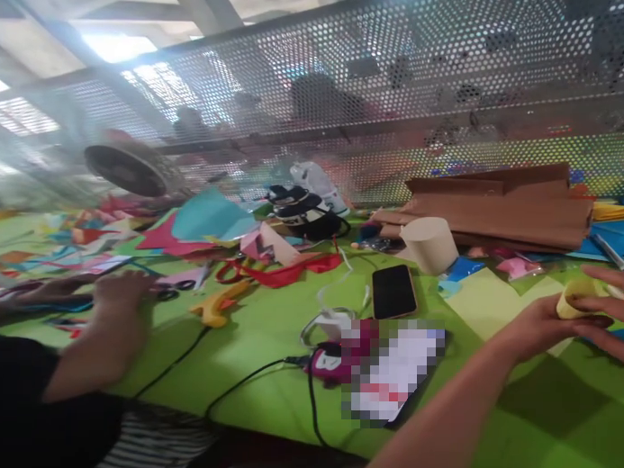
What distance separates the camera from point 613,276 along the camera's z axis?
0.176 metres

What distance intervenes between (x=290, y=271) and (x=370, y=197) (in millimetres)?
357

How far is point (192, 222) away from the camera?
104.1 cm

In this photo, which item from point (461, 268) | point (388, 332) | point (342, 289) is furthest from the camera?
point (342, 289)

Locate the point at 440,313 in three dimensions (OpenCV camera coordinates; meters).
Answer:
(0.173, 0.159, 0.398)

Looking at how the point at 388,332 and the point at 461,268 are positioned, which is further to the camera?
the point at 461,268

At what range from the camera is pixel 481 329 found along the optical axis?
0.342 metres

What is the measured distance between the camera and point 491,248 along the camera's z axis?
17.63 inches

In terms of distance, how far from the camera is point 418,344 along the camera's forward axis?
1.258ft

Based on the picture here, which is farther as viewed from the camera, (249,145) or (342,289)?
(249,145)

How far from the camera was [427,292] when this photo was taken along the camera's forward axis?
46.2 cm

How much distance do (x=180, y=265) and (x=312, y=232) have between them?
0.348 m

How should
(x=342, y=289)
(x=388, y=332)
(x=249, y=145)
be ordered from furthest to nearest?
(x=249, y=145)
(x=342, y=289)
(x=388, y=332)

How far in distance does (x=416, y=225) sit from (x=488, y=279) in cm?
17.2

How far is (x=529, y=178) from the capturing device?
494 millimetres

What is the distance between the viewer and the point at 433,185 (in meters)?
0.651

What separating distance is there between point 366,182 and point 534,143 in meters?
0.594

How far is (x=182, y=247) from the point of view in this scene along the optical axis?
96.1 cm

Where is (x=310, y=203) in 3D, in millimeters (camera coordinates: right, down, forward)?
(-2, -94, 742)

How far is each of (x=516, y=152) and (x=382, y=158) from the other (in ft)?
1.760

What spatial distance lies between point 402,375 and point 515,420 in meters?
0.174

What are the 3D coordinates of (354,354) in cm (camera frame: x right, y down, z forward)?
(5.2, 22.9, 42.7)

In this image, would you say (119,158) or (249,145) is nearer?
(249,145)
